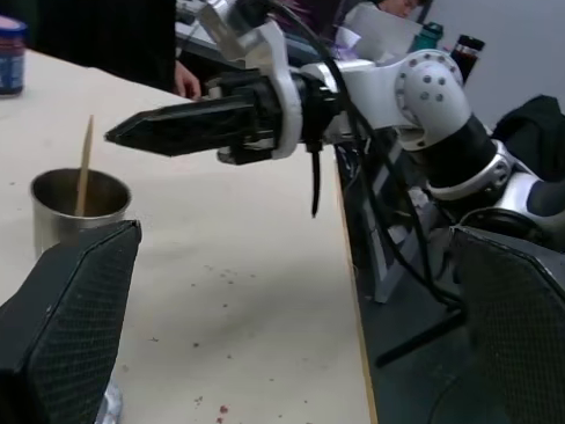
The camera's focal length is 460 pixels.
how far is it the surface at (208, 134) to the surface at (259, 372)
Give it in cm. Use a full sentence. distance from the surface at (208, 134) to the surface at (259, 372) is roughly 17.1 cm
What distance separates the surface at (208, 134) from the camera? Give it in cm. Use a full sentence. The surface at (208, 134) is at a depth of 28.4 cm.
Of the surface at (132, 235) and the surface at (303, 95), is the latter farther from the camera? Yes.
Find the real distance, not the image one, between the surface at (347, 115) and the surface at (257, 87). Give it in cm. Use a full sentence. As the crow flies, the surface at (347, 115) to the surface at (257, 87) is 6.7 cm.
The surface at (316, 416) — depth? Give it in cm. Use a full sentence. The picture puts the surface at (316, 416) at a depth of 31.2 cm.
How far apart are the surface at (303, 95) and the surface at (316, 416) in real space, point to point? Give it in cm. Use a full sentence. The 3D distance between the surface at (303, 95) and the surface at (316, 416) comes to 22.0 cm.
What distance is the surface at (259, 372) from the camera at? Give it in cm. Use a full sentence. The range from the camera to the surface at (259, 372) is 32.7 cm.
